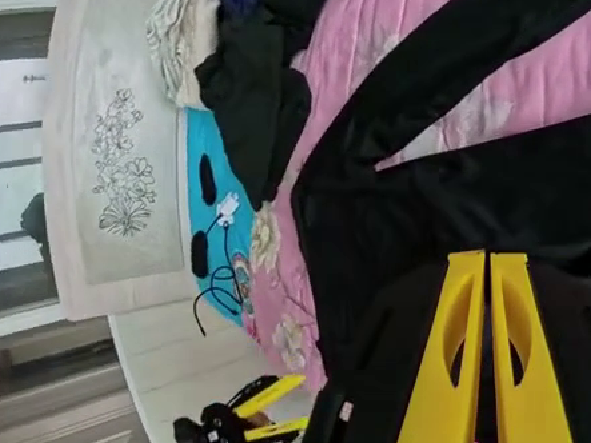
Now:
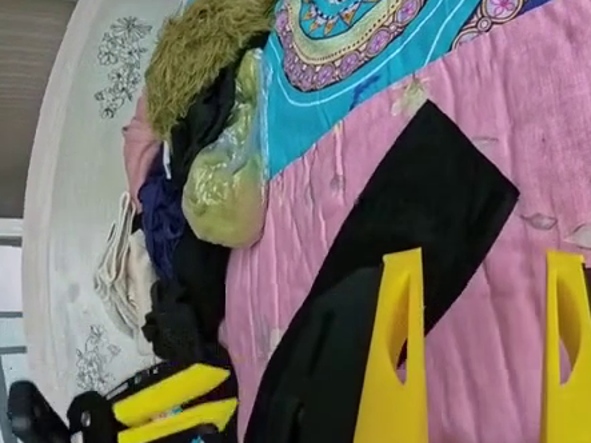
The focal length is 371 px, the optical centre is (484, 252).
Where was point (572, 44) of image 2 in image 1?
out of view
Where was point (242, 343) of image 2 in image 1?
[331, 63]
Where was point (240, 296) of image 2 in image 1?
[343, 19]
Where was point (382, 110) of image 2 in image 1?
out of view
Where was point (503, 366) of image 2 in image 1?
out of view
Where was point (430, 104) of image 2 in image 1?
out of view
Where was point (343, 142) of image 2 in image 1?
out of view
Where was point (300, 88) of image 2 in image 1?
out of view
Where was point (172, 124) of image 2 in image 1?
out of view
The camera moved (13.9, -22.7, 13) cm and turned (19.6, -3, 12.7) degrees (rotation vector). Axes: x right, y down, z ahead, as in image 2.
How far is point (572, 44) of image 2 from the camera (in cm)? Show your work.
Same point in image 1: out of view, so can't triangulate
Depth by eye: about 23.5 cm
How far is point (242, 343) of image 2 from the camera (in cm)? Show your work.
Same point in image 1: (331, 63)
Lens distortion: too large to triangulate
Depth by eye: about 57.7 cm
